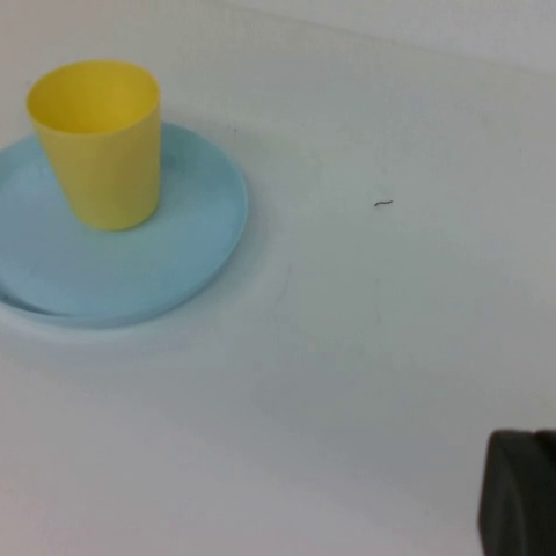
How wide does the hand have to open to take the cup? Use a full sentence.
Width-wise, the cup comes in at 6.9 centimeters.

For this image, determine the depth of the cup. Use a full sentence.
The cup sits 38.7 centimeters from the camera.

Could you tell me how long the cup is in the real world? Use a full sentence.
Lengthwise, the cup comes in at around 10.1 centimeters.

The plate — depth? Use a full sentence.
The range from the camera to the plate is 44.0 centimeters.

